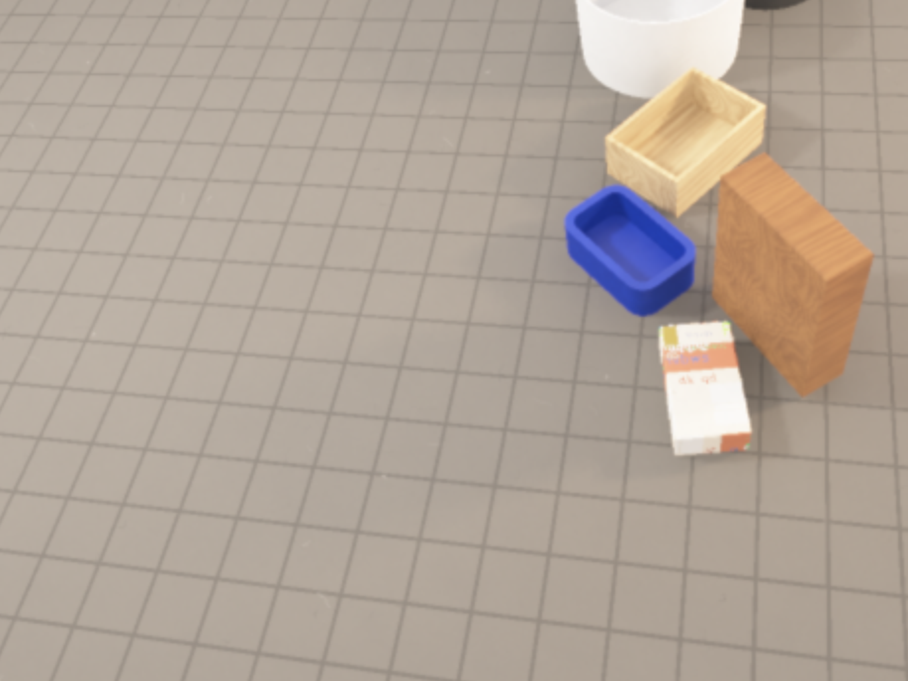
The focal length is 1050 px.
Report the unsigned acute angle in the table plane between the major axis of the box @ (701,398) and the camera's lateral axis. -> 90°
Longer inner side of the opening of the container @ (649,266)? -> 0.063 m
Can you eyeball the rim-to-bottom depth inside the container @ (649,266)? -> 0.020 m
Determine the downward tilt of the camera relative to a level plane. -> 55°
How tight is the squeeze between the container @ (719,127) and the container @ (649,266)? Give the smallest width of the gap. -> 0.018 m
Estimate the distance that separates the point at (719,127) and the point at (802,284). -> 0.203 m
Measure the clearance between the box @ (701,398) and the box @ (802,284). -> 0.009 m
